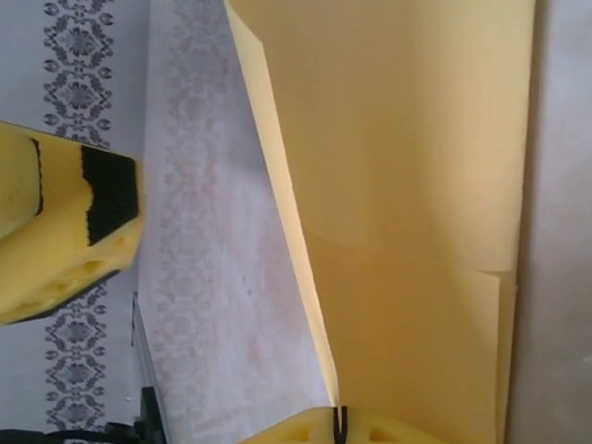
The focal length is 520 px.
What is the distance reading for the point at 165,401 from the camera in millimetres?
422

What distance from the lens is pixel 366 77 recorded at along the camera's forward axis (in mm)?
90

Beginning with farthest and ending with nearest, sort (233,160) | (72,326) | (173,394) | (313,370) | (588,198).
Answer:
(72,326), (173,394), (233,160), (313,370), (588,198)

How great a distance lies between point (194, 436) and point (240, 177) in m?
0.175

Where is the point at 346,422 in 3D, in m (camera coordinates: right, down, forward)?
(0.008, 0.032, 0.081)

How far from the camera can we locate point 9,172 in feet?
0.293

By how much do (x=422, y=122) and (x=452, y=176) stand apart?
11 millimetres

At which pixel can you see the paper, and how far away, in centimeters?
(405, 157), 8.8 centimeters

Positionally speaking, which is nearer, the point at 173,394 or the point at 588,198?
the point at 588,198

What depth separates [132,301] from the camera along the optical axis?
69.0 cm

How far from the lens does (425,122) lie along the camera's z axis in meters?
0.087

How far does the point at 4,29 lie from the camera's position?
1.912 feet

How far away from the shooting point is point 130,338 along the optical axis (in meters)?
0.708

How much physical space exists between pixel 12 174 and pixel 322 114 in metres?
0.053

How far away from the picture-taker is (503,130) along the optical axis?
0.077m

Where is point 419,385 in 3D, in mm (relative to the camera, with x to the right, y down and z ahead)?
(22, 29, 88)

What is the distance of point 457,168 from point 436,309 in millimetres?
24

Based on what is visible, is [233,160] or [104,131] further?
[104,131]
